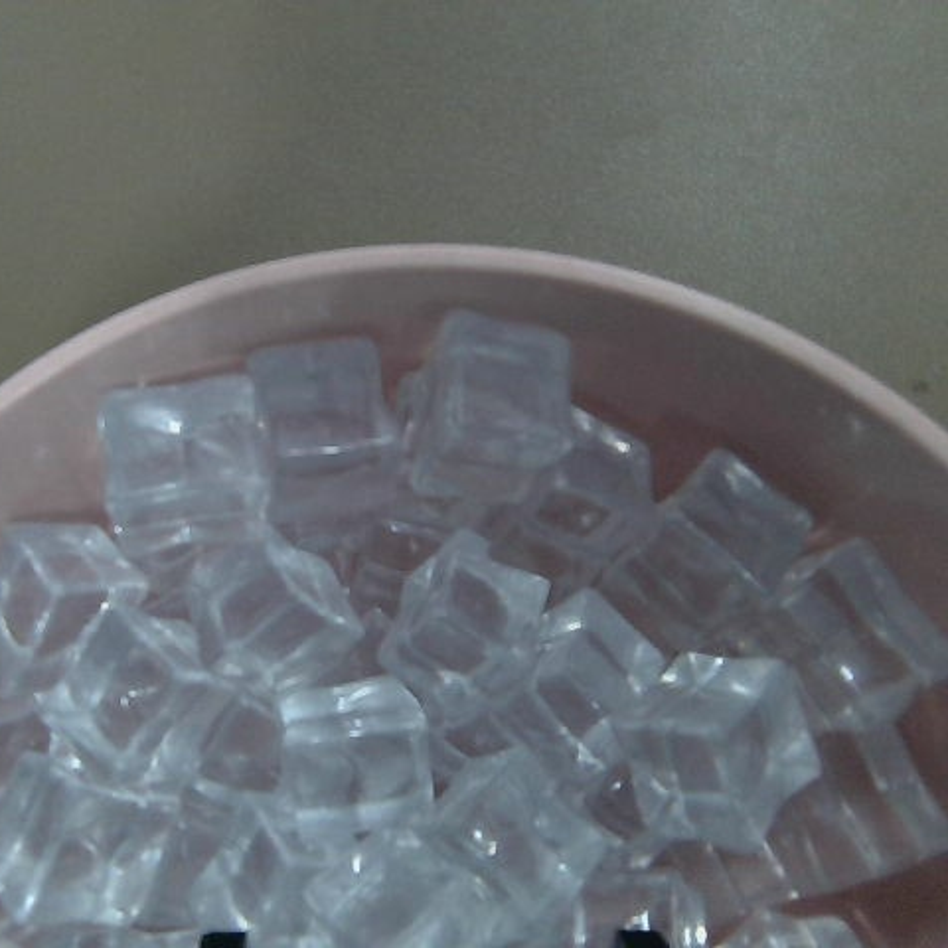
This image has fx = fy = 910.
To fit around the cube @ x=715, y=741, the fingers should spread 2.8 cm.
